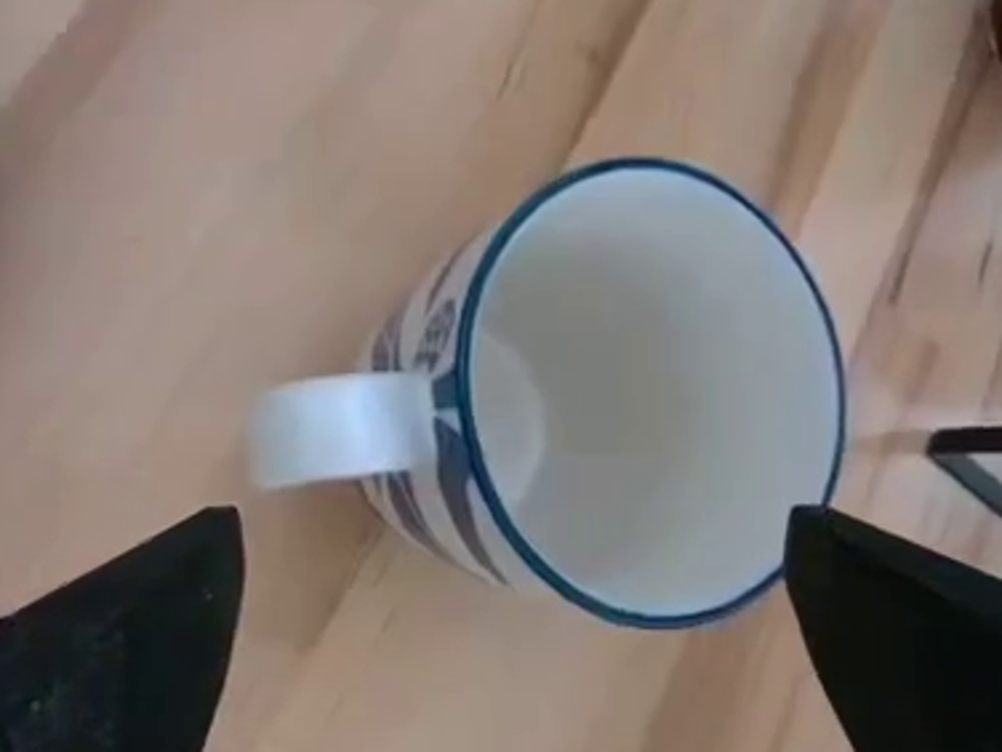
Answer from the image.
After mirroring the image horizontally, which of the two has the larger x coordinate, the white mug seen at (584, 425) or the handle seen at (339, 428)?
The handle
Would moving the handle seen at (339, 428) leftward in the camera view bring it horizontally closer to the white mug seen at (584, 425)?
No
